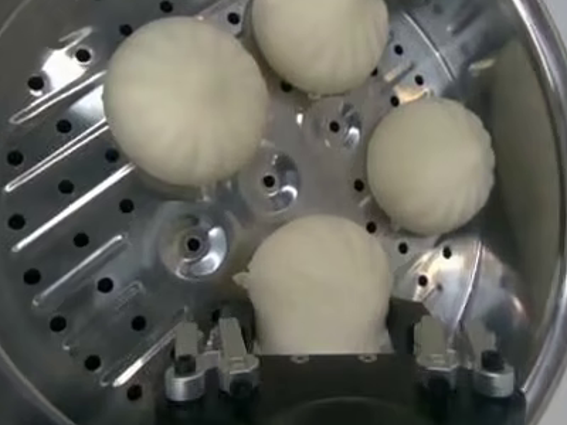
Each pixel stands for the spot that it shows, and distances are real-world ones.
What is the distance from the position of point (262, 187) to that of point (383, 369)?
11.7 cm

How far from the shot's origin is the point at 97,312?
0.211 m

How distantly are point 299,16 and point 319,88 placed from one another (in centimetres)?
3.7

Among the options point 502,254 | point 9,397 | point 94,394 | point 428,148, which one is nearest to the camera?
point 9,397

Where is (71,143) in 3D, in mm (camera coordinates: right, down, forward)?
(-97, -32, 217)

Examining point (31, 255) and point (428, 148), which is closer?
point (31, 255)

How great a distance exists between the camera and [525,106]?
9.91 inches

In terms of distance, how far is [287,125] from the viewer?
0.252 m

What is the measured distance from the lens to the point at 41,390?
19.6 centimetres

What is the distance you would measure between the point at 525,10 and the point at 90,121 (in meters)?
0.225

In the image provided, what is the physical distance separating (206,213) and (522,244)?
17.3 centimetres

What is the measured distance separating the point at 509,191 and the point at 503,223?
1.8 cm

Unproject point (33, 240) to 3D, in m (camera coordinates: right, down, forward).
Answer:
(-0.109, 0.012, 0.207)

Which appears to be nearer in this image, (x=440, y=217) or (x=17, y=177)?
(x=17, y=177)

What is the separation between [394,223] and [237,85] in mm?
118

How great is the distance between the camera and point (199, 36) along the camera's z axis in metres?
0.199

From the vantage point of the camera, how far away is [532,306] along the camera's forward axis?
244mm

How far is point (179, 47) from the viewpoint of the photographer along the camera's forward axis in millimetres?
193

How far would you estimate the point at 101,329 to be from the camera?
21.1 cm

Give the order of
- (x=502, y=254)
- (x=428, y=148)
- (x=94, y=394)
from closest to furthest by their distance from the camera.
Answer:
(x=94, y=394) → (x=428, y=148) → (x=502, y=254)

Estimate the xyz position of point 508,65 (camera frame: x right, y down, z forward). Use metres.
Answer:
(0.126, -0.082, 0.254)

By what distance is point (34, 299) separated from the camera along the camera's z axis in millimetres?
203

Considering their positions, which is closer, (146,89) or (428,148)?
(146,89)
